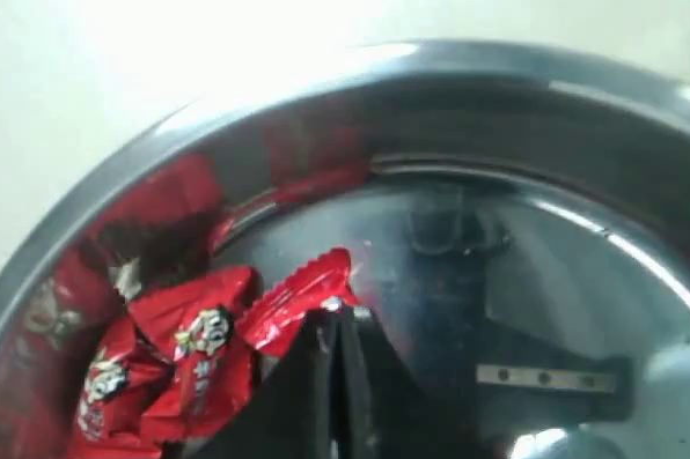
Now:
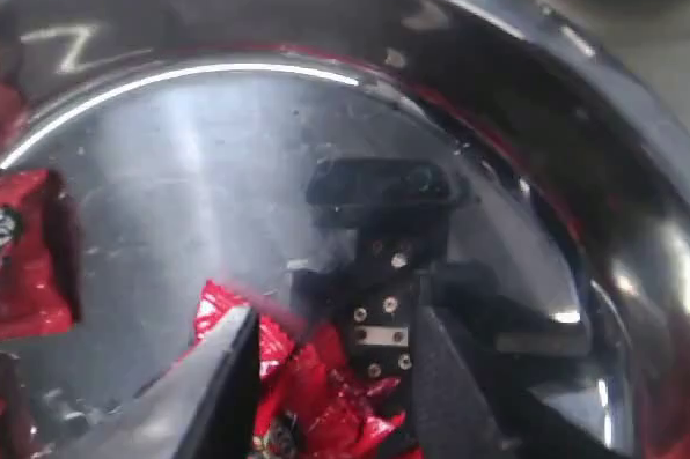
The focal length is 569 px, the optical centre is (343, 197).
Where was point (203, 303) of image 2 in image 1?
hidden
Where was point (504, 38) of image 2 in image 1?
out of view
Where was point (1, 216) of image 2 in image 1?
[218, 318]
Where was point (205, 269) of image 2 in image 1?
hidden
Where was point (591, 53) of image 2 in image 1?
out of view
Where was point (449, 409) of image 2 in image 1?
on the gripper
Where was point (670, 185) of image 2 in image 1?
out of view
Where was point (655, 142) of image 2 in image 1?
out of view
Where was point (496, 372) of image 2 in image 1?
on the gripper
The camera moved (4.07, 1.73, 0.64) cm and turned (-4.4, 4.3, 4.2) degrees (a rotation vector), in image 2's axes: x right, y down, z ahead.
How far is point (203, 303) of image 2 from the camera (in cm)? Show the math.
Same point in image 1: hidden, so can't triangulate
Estimated depth: about 14.6 cm
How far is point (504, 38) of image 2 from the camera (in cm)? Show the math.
Same point in image 1: out of view, so can't triangulate
Estimated depth: about 11.0 cm
